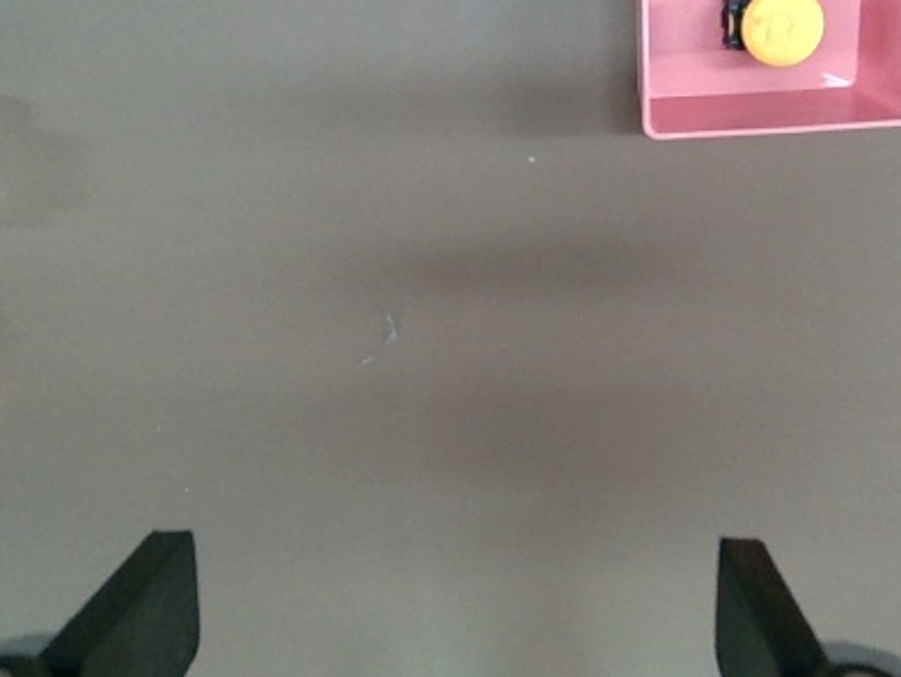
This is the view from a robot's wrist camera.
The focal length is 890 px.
Which direction, right or left, in the camera's frame, would you tell someone to slide the gripper so it sits level with the yellow button at column 782, row 26 side to side?
Right.

If the gripper must avoid moving toward the yellow button at column 782, row 26, should it shift right or left in the camera image?
Left.

